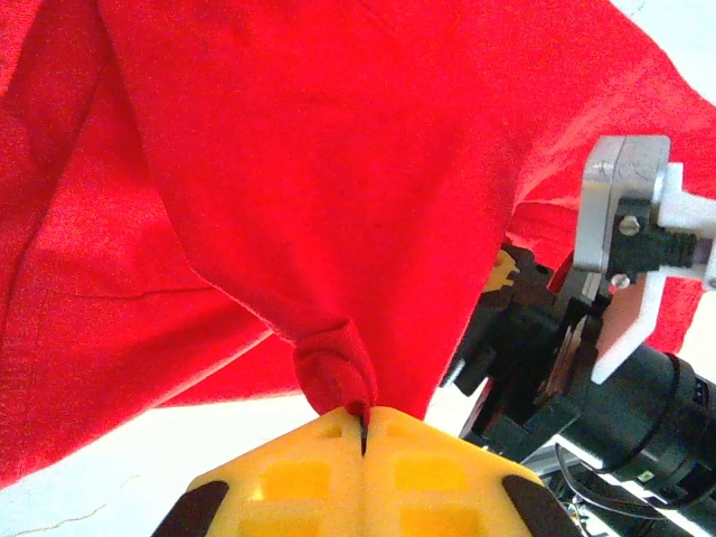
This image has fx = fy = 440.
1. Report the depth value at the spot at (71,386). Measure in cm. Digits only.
16.0
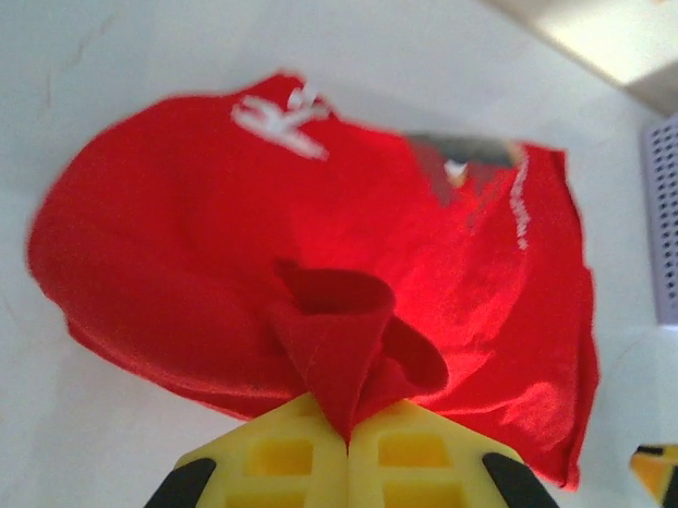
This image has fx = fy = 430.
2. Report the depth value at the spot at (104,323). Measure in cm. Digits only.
22.1
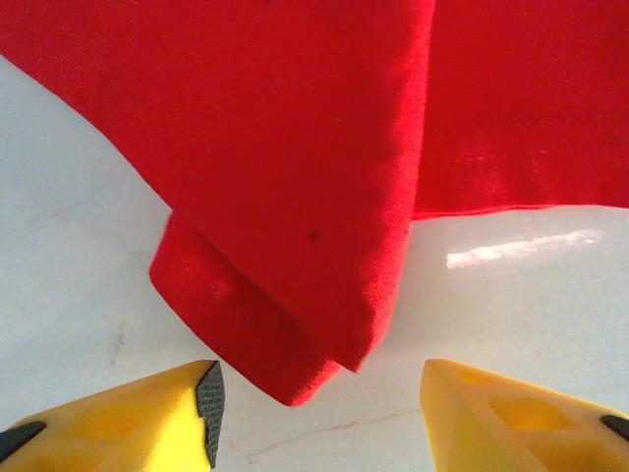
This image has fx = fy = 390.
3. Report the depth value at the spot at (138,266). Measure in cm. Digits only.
10.4
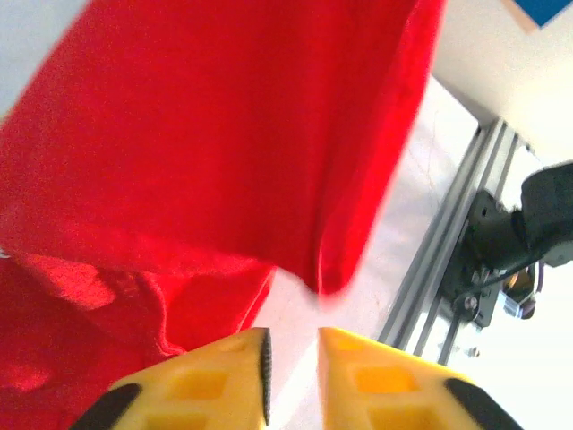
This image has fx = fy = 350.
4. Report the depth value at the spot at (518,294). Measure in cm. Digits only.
44.1
